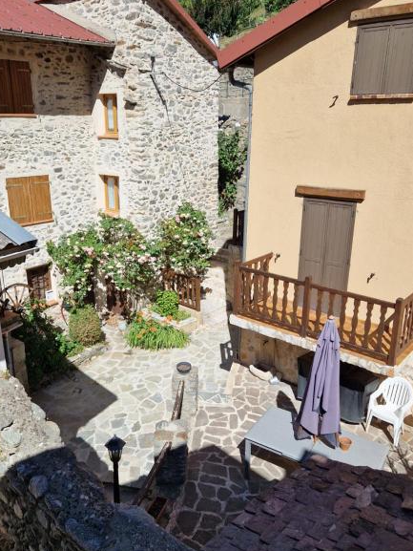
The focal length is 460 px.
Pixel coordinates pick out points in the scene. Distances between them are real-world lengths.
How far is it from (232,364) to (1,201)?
729 cm

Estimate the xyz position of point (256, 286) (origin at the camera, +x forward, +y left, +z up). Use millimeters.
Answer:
(9448, -1009, -233)

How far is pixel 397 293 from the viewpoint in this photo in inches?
344

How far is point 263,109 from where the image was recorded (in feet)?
31.1

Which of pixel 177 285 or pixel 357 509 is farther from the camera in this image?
pixel 177 285

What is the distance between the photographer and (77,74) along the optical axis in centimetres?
1292

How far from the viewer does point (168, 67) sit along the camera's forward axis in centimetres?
1338

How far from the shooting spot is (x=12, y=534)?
449 centimetres

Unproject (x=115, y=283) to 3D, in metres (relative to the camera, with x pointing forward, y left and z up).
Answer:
(13.15, 2.61, -0.22)

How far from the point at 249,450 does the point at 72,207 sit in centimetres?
898

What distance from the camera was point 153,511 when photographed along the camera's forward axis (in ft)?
22.6

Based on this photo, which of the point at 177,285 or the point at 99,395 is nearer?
the point at 99,395

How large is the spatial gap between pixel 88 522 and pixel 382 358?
19.8 feet

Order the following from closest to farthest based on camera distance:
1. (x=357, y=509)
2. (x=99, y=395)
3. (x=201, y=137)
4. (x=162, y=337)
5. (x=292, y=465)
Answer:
(x=357, y=509), (x=292, y=465), (x=99, y=395), (x=162, y=337), (x=201, y=137)

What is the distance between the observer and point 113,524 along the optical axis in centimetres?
339

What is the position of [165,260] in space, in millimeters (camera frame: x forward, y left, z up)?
(14126, 1269, 471)

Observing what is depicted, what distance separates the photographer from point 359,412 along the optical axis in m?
8.96

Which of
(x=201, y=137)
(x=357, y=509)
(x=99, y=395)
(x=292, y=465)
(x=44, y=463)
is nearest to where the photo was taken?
(x=44, y=463)

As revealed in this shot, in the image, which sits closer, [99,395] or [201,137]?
[99,395]

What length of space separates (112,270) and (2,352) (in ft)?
26.0

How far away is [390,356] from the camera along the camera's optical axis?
7885 mm

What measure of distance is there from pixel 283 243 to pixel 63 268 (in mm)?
6636

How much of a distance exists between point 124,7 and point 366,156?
26.2 ft
